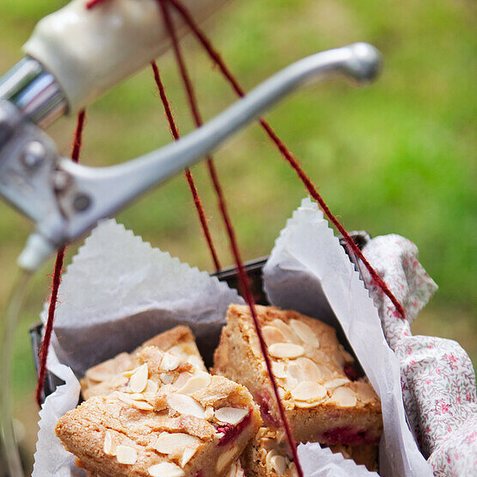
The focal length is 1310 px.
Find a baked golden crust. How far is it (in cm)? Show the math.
Position in the image: (164, 430)
Endpoints: (61, 440), (258, 418)
Apparent size = √((258 − 61)² + (440 − 418)²) = 198 px
Actual size ≈ 7.3 cm
Distance from the camera = focal length × actual size ÷ apparent size = 1310 × 7.3 ÷ 198 = 48.3 cm
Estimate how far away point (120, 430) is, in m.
0.480
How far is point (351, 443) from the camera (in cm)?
50.9
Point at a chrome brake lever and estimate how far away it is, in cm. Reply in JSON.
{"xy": [125, 182], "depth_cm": 37.2}
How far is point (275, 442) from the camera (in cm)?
50.4
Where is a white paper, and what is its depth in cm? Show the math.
Position in the image: (184, 294)
Endpoints: (51, 370), (398, 385)
Apparent size = √((398 − 51)² + (385 − 370)²) = 347 px
Actual size ≈ 13.7 cm
Distance from the camera = focal length × actual size ÷ apparent size = 1310 × 13.7 ÷ 347 = 51.7 cm
